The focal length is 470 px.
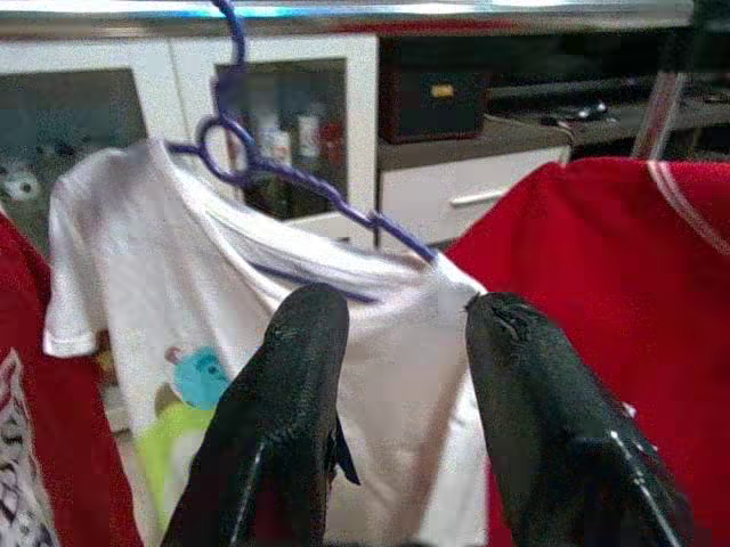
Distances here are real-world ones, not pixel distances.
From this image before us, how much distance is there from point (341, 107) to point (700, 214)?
2.393 ft

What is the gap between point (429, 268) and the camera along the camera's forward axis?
26.5 centimetres

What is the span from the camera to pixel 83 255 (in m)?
0.343

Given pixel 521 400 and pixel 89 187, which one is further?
pixel 89 187

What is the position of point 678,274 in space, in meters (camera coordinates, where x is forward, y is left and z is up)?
(0.279, -0.187, 0.000)

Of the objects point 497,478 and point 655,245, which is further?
point 655,245

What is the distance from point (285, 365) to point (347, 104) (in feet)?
2.861

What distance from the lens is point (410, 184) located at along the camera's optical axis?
1.044 m

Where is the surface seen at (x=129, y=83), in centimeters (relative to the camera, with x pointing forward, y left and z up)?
(71.5, 37.0, 29.4)

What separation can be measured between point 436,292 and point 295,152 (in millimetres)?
761

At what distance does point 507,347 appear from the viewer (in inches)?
3.01

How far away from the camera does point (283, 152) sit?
3.015 ft

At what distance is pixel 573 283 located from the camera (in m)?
0.313

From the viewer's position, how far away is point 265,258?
0.295 metres

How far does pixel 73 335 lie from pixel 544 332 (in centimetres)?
39.8

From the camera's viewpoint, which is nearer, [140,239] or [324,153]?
[140,239]

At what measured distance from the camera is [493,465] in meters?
0.082

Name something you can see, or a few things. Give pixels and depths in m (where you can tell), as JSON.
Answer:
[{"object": "purple hanger", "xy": [245, 166]}, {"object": "white shirt", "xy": [229, 319], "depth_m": 0.329}]
